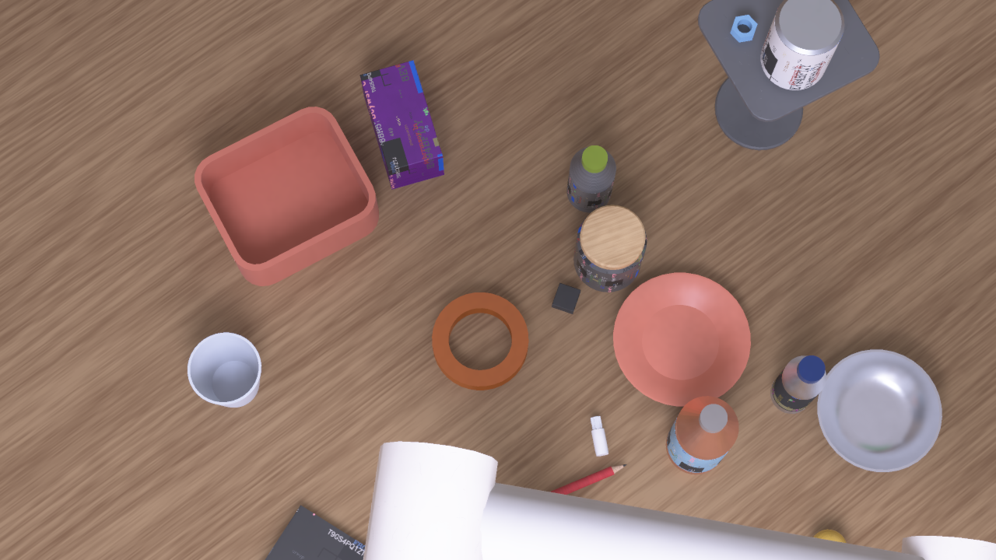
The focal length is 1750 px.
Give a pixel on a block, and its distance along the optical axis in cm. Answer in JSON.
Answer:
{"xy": [566, 298], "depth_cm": 211.0}

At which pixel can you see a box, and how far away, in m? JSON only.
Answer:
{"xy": [402, 124], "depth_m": 2.105}

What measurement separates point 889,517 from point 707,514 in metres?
0.214

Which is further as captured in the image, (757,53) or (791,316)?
(791,316)

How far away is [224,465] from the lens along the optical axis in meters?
2.071

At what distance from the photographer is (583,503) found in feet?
4.677

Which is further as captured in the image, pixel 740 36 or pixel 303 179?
pixel 303 179

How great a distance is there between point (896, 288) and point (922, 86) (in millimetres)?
267

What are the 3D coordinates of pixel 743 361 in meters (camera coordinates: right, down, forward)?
(0.293, 0.097, 2.086)

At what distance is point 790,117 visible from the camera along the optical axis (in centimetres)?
217.9

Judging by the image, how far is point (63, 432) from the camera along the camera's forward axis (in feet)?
6.825

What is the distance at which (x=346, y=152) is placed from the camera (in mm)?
2101

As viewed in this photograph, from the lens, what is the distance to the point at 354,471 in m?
2.069

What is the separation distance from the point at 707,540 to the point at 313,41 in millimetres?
1009

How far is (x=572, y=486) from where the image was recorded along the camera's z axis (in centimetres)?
205.5

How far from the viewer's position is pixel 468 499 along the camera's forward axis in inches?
53.79

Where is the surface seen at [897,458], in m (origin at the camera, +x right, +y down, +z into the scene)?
(0.470, 0.210, 2.057)

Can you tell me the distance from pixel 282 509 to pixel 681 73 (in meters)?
0.732

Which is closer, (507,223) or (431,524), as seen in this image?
(431,524)
